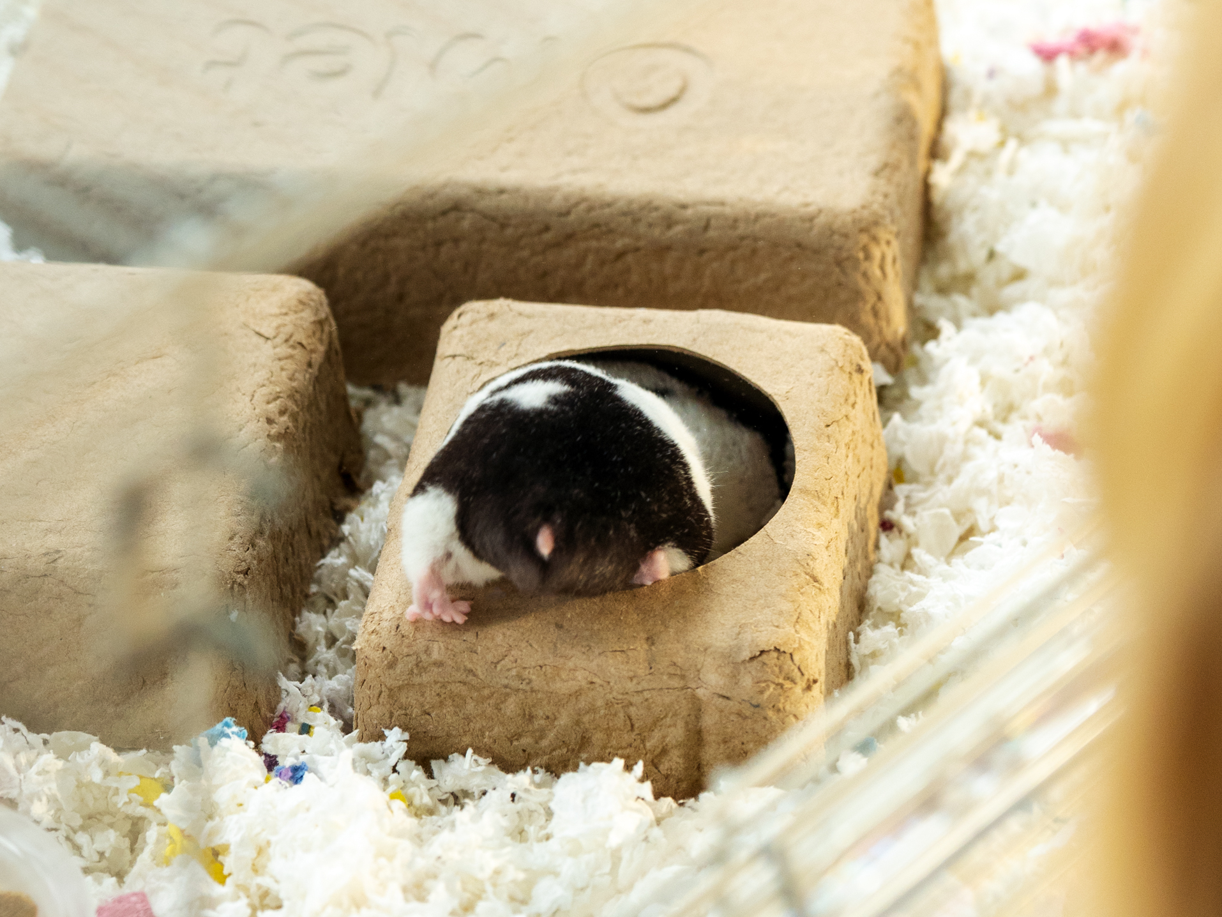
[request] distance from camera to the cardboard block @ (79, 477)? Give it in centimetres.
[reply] 44.4
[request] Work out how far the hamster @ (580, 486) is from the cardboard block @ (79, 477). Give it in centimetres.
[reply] 11.9
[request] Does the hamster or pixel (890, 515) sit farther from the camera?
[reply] pixel (890, 515)
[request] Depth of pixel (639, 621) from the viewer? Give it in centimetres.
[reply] 41.5
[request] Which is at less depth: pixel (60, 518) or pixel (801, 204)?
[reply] pixel (60, 518)
